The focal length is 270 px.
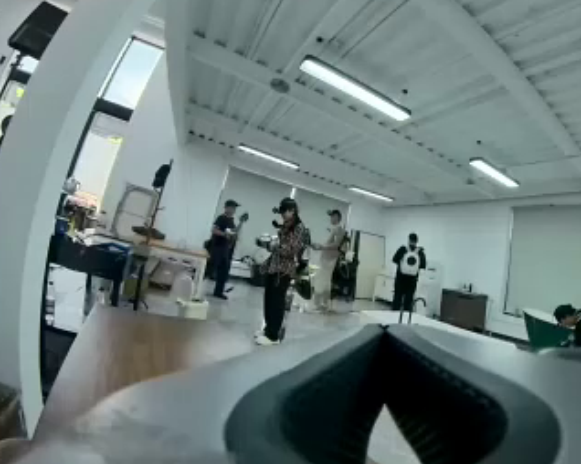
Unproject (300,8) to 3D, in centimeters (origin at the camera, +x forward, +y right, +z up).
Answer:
(178.4, -2.6, 174.3)

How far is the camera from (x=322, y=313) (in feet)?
15.15

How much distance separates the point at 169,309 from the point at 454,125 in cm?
409.2

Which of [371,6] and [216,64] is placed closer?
[371,6]

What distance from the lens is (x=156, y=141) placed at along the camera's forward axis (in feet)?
18.66

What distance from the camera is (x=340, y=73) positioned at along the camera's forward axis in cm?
200.3

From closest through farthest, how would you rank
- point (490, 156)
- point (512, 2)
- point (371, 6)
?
point (512, 2) < point (371, 6) < point (490, 156)

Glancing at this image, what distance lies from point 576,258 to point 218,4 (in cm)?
558.8

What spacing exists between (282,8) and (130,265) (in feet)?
7.03

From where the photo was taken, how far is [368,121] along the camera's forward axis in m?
3.11

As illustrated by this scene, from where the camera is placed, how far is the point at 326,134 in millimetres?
4025

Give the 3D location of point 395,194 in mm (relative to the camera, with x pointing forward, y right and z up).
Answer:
(4989, 1989, 693)

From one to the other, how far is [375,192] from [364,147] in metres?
1.14

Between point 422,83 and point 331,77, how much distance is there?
3.084 feet

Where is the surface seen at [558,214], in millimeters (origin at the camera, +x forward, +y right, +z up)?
(3081, 4187, 108)

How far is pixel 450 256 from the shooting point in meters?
4.61

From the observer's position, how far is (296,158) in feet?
15.78

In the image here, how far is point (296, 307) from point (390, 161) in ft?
9.54

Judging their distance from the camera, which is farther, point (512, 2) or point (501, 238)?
point (501, 238)

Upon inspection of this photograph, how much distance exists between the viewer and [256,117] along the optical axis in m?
4.12

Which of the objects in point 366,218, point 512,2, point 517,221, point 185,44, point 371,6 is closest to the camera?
point 512,2

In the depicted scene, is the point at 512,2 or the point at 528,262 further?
the point at 528,262

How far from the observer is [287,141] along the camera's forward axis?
471.6cm
